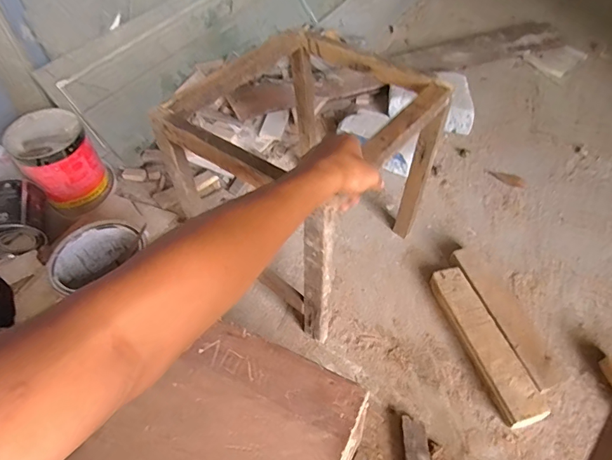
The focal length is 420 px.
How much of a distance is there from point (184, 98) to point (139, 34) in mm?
599

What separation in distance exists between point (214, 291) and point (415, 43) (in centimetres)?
136.0

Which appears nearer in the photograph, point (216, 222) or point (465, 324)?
point (216, 222)

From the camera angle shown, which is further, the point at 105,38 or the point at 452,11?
the point at 452,11

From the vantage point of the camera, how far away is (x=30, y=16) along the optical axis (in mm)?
902

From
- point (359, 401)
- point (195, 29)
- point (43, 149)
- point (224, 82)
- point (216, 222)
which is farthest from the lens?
point (195, 29)

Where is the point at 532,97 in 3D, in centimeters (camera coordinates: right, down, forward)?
(62.0, -36.3, 115.1)

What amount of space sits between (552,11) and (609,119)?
1.973 feet

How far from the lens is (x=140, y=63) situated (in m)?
1.06

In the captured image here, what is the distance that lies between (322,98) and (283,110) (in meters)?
0.11

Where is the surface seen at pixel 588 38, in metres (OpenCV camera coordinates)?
(0.887, -0.600, 1.317)

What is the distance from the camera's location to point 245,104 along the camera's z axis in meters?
1.10

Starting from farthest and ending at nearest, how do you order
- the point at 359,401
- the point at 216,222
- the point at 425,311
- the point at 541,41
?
1. the point at 541,41
2. the point at 425,311
3. the point at 359,401
4. the point at 216,222

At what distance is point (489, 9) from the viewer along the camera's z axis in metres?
1.50

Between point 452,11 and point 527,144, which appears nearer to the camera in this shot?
point 527,144

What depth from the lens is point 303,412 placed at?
43.9cm

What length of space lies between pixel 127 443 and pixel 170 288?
0.875 feet

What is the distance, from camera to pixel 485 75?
47.48 inches

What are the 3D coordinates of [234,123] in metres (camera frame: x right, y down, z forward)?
(-0.186, -0.277, 1.095)

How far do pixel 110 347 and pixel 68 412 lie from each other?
0.116 ft

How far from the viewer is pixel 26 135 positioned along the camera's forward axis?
88.6 cm

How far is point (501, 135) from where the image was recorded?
41.16 inches

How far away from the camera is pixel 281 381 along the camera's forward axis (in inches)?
18.25
